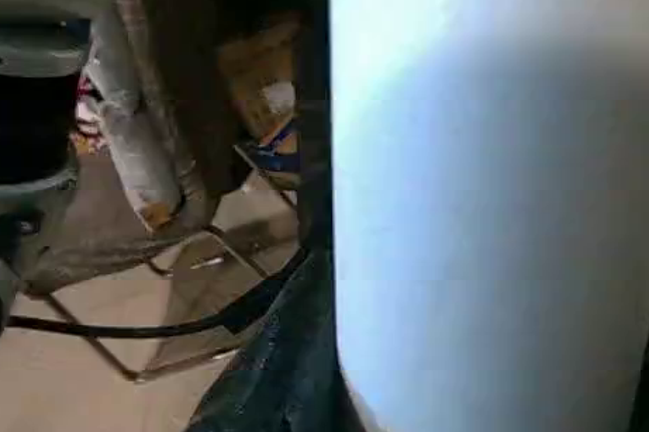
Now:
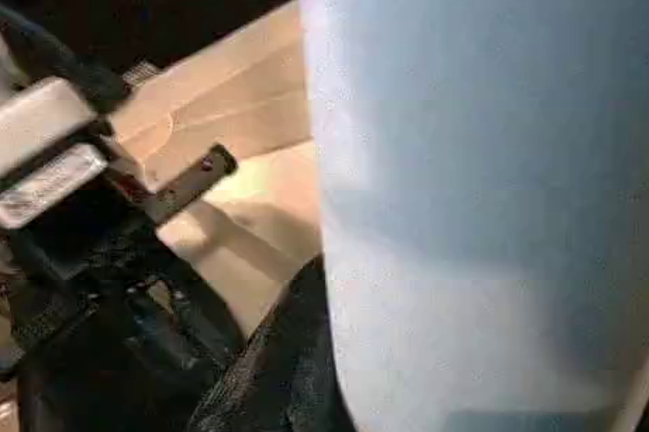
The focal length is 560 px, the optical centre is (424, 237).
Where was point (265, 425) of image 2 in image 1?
on the gripper
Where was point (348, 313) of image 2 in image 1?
on the gripper
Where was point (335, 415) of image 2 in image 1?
on the gripper
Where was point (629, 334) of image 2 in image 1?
on the gripper
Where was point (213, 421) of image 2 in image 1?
on the gripper
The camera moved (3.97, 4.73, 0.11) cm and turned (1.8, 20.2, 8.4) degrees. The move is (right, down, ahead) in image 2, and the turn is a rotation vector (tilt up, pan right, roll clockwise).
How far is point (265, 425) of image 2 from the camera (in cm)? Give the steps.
Match in image 1: it moves with the camera, so can't triangulate
Depth by eye ≈ 6.2 cm
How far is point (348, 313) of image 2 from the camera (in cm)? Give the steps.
Match in image 1: it moves with the camera, so can't triangulate
Depth by eye ≈ 6.3 cm
